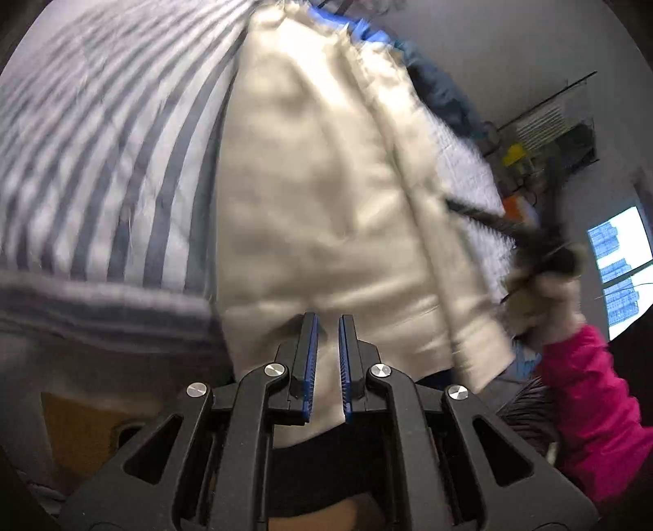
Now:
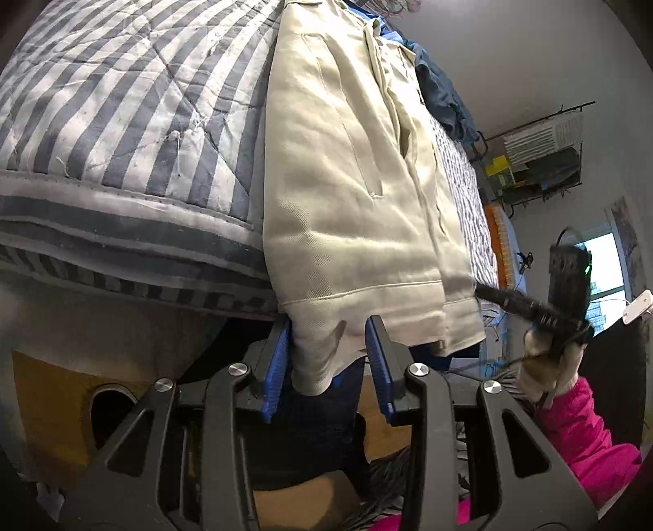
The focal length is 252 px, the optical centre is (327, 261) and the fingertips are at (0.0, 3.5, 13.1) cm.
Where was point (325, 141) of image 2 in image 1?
[276, 191]
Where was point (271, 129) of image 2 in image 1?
[218, 186]
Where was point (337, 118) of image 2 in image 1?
[296, 155]
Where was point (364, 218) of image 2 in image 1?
[325, 273]
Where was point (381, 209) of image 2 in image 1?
[352, 253]
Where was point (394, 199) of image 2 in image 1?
[374, 232]
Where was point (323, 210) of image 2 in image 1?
[275, 276]
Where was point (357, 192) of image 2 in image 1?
[316, 246]
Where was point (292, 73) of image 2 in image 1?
[243, 115]
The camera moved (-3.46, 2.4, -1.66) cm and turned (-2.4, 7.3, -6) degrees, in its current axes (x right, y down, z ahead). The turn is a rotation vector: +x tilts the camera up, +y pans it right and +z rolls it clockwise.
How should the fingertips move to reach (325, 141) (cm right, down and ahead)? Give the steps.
In image 1: (276, 191)
Lens distortion: small
With the camera's turn undone = (276, 191) rotated by (2.4, -7.3, 6) degrees = (249, 170)
Shift in x = 249 - 325 = -76 px
Pixels from centre = 249 - 327 = -78 px
Depth = (focal length · move right - pixels from centre · move ahead) / shift = (252 · (-3.46) - (-78) · (-1.66)) / (-76) = (-871.92 - 129.48) / (-76) = -1001.4 / (-76) = 13.2 cm
Right of the camera ≈ -0.2 cm
Down from the camera ≈ -6.8 cm
From the fingertips = (right, down, depth) - fingertips = (-0.2, -6.8, 13.2) - (0.0, 3.5, 13.1) = (-0.2, -10.3, 0.1) cm
Between the fingers? no
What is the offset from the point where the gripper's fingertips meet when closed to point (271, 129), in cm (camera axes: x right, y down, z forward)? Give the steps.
In image 1: (218, 186)
Lens distortion: noticeable, but triangulation still works here
With the camera's turn undone = (218, 186) rotated by (2.4, -7.3, 6) degrees = (185, 155)
Shift in x = 185 - 271 = -86 px
Pixels from centre = 185 - 327 = -142 px
Depth = (focal length · move right - pixels from centre · move ahead) / shift = (252 · (-3.46) - (-142) · (-1.66)) / (-86) = (-871.92 - 235.72) / (-86) = -1107.64 / (-86) = 12.9 cm
Right of the camera ≈ -3.3 cm
Down from the camera ≈ -7.6 cm
From the fingertips = (right, down, depth) - fingertips = (-3.3, -7.6, 12.9) - (0.0, 3.5, 13.1) = (-3.3, -11.1, -0.2) cm
Between the fingers? no
